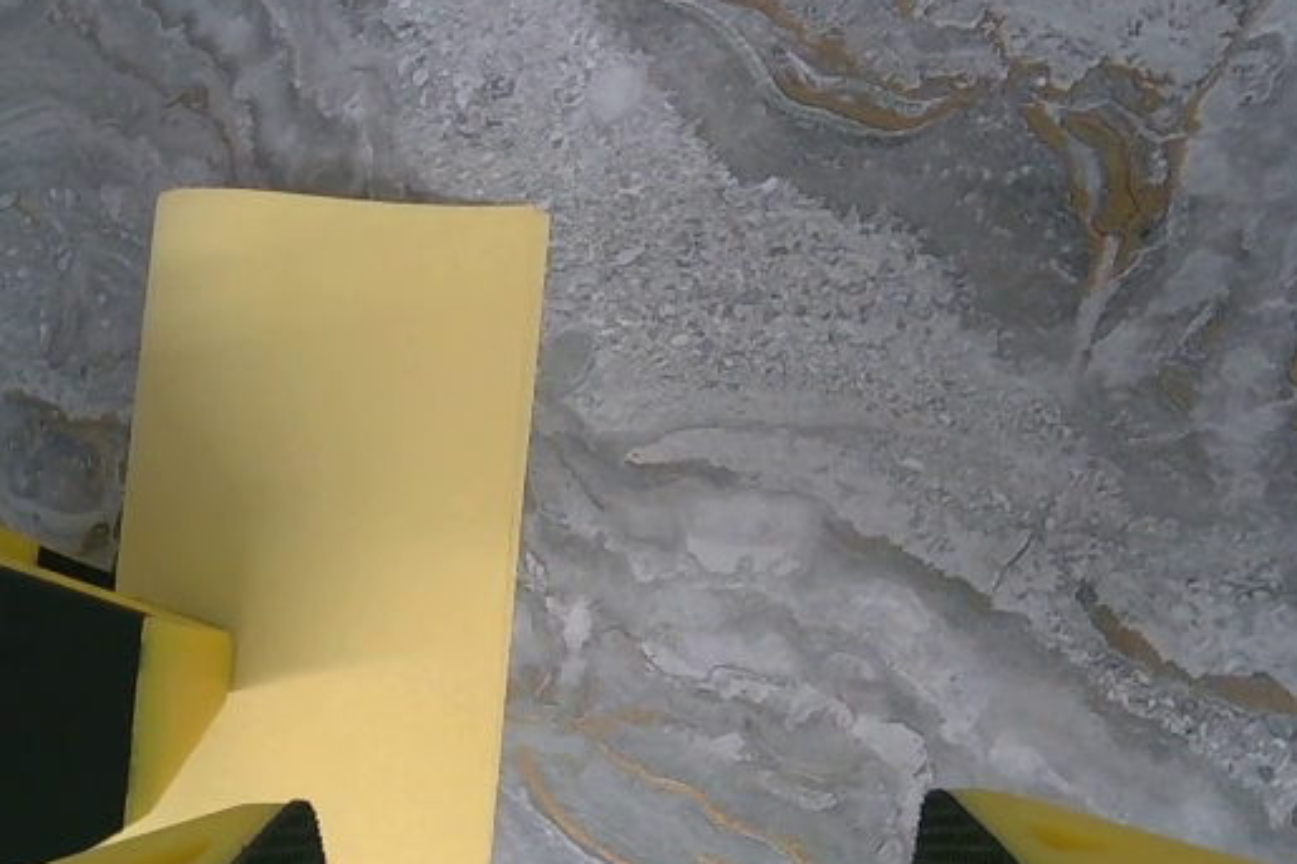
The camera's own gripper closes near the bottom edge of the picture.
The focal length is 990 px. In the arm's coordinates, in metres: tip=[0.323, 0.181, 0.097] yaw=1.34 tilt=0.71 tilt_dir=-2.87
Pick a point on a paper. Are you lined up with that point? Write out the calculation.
Paper: pixel (356, 500)
Spot straight below the gripper: (805, 749)
Error right in the image ≈ -0.092 m
Error up in the image ≈ 0.050 m
Image right, in the arm's axes = (cos(yaw), sin(yaw)) = (cos(1.34), sin(1.34)) = (0.229, 0.973)
Image up, in the arm's axes = (-sin(yaw), cos(yaw)) = (-0.973, 0.229)
Move = error right × image right + error up × image up = -0.092 × (0.229, 0.973) + 0.050 × (-0.973, 0.229) = (-0.070, -0.078) m
Target = tip + move = (0.323, 0.181) + (-0.070, -0.078) = (0.253, 0.103) m
Length of the move = √((-0.070)² + (-0.078)²) = 0.105 m
Lined up (within 0.02 m)? 0.105 ≥ 0.02, so no
